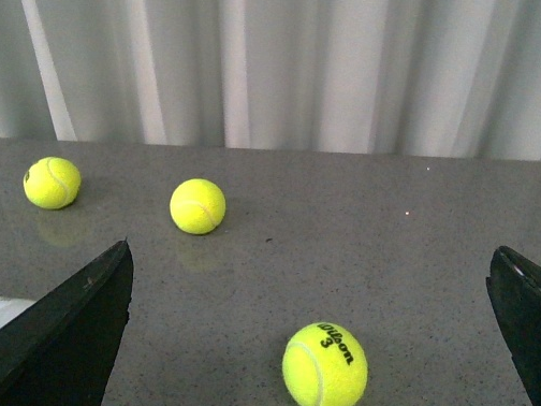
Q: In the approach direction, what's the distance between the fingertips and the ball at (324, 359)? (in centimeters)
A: 12.7 cm
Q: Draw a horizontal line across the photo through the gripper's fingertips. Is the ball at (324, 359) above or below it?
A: below
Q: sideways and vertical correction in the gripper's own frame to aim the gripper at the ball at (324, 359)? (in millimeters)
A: right 34 mm, then down 221 mm
